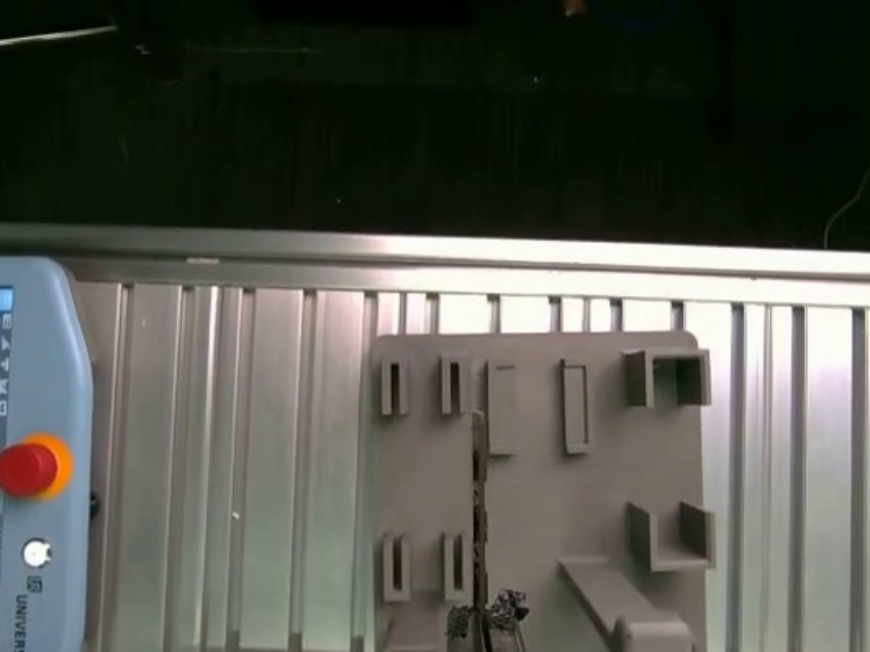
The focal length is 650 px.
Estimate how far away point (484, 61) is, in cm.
124.4
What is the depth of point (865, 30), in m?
1.256
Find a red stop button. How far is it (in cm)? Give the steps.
Pixel: (25, 467)
Endpoints: (27, 443), (27, 497)
Span in pixels = 497 - 443 = 54 px
Physical span ≈ 3.0 cm
Distance from the camera = focal length · physical span / span in pixels = 650 · 3.0 / 54 = 36.1 cm
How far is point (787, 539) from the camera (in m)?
0.412
